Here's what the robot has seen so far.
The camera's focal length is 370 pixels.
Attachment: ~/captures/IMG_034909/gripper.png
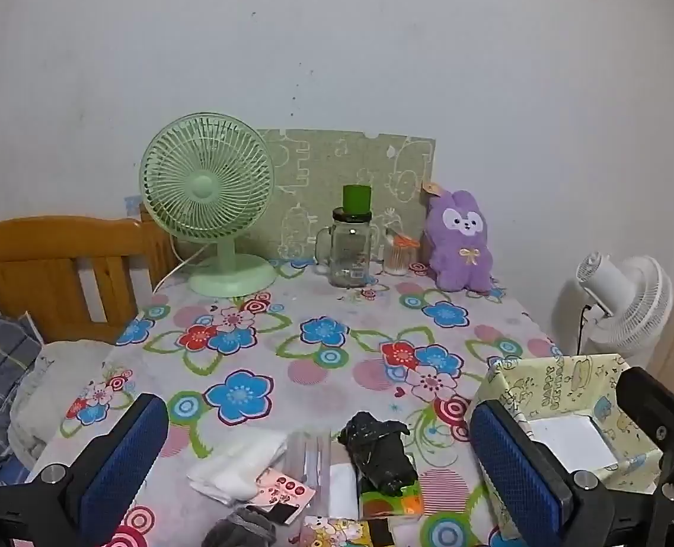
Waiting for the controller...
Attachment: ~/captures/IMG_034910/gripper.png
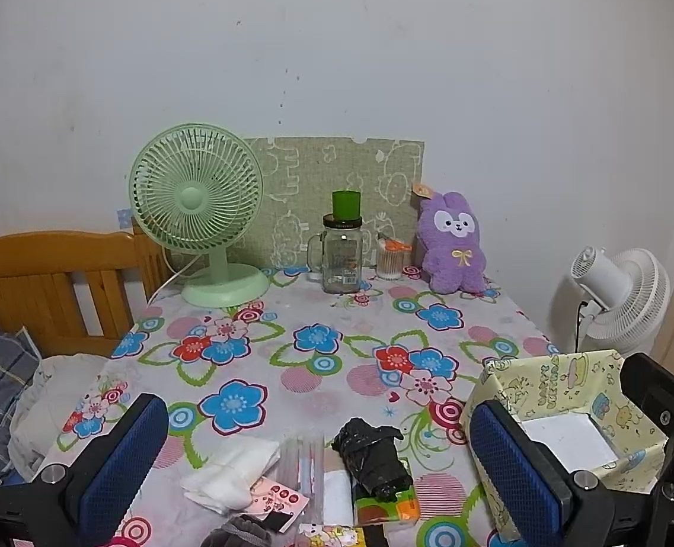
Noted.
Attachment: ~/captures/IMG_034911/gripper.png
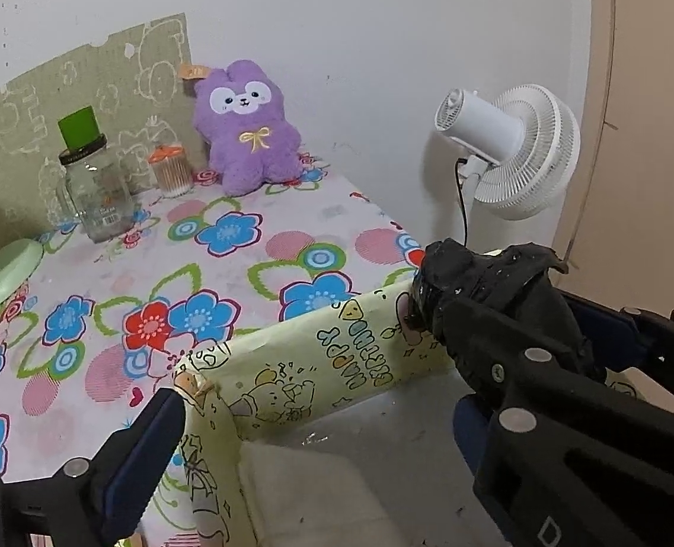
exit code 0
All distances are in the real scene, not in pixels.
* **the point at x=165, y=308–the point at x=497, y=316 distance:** 31 centimetres
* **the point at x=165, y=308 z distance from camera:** 33 centimetres
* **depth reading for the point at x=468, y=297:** 12 centimetres
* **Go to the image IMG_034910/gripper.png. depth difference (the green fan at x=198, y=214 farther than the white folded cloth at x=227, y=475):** 25 centimetres
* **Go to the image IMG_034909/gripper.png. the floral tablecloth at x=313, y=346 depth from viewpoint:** 51 centimetres
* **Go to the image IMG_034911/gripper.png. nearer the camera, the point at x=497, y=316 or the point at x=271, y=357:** The point at x=497, y=316
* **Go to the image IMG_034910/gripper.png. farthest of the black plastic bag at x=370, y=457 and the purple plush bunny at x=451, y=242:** The purple plush bunny
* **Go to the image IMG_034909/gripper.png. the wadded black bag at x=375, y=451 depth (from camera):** 29 centimetres
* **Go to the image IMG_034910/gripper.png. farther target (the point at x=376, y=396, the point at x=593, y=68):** The point at x=593, y=68
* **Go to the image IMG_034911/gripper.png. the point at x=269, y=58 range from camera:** 53 centimetres
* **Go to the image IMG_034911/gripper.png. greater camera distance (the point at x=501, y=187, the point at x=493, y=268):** The point at x=501, y=187
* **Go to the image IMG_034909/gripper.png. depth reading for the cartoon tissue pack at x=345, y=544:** 22 centimetres
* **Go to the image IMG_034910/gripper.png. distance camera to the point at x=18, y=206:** 67 centimetres
